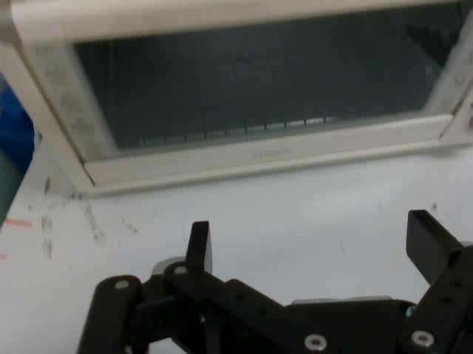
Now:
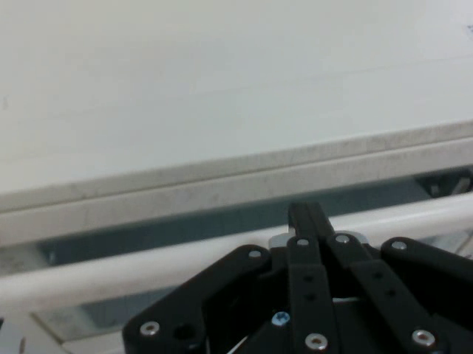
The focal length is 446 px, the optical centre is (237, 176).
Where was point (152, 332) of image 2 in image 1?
on the gripper
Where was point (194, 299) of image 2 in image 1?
on the gripper
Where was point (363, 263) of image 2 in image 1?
on the gripper
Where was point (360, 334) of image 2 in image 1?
on the gripper
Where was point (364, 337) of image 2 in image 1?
on the gripper
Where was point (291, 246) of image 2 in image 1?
on the gripper
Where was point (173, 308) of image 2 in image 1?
on the gripper
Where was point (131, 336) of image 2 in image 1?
on the gripper
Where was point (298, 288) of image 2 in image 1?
on the gripper
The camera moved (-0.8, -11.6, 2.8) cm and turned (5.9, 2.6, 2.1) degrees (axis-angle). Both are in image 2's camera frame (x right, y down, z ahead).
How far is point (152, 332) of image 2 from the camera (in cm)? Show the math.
In image 1: it moves with the camera, so can't triangulate
Depth ≈ 10.4 cm
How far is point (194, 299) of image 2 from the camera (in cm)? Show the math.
In image 1: it moves with the camera, so can't triangulate
Depth ≈ 11.7 cm
